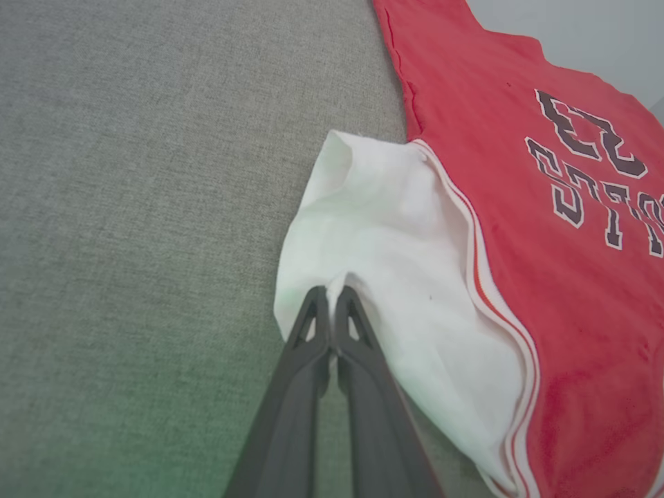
Query: depth of the garment at pixel (519, 208)
Result: 17.4 cm
Query: I'm trying to figure out how much farther back the point at (489, 198) is than the point at (496, 335). Any idea?
Result: 4.0 cm
Query: distance camera the point at (128, 185)
Result: 13.2 cm
Query: In the actual world, the garment at pixel (519, 208) is how far from the point at (128, 185)?
Result: 18.2 cm
